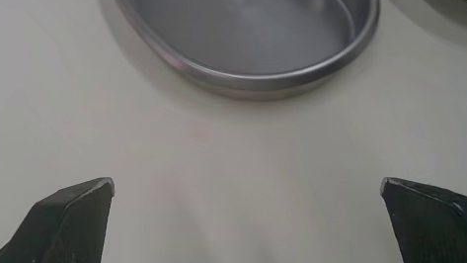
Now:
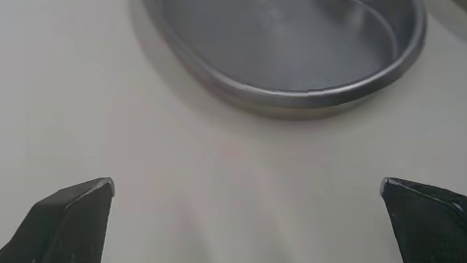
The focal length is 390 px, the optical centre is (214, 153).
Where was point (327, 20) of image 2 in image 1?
[290, 3]
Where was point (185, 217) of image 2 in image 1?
[163, 196]
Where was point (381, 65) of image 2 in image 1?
[340, 46]
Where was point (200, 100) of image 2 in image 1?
[173, 84]
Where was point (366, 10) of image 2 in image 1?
out of view
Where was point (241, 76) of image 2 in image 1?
[210, 60]
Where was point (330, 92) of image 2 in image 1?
[293, 74]
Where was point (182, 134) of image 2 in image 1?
[156, 118]
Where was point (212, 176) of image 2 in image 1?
[187, 157]
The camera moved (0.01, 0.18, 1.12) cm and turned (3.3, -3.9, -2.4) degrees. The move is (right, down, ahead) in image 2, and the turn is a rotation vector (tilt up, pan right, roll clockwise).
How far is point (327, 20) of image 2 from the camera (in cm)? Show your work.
In image 1: (290, 3)
Lens distortion: small
Without the rotation = (290, 3) rotated by (-3.3, 3.9, 2.4) degrees = (322, 30)
Parallax in y = 30 - 20 = 10 px
Pixels from centre = 30 - 153 = -123 px
Depth = (focal length * move down - pixels from centre * move ahead) / parallax = (390 * 0.18 - (-123) * 1.12) / 10 = (70.2 - (-137.76)) / 10 = 207.96 / 10 = 20.8 cm
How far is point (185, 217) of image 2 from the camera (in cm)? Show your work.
In image 1: (163, 196)
Lens distortion: small
Without the rotation = (163, 196) rotated by (-3.3, 3.9, 2.4) degrees = (187, 217)
Parallax in x = 187 - 185 = 2 px, too small to triangulate
Estimated depth ≈ 15.7 cm
